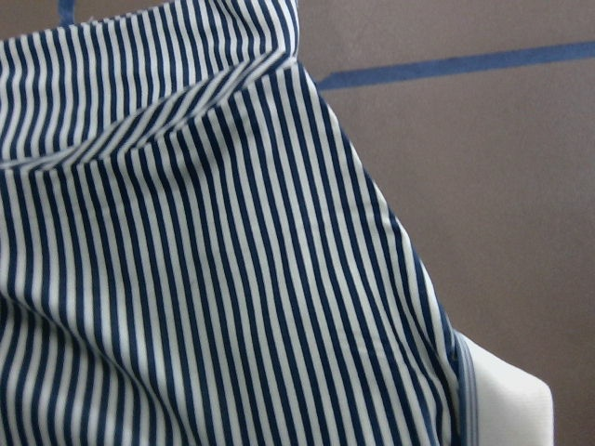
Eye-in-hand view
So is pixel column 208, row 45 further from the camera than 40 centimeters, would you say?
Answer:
Nope.
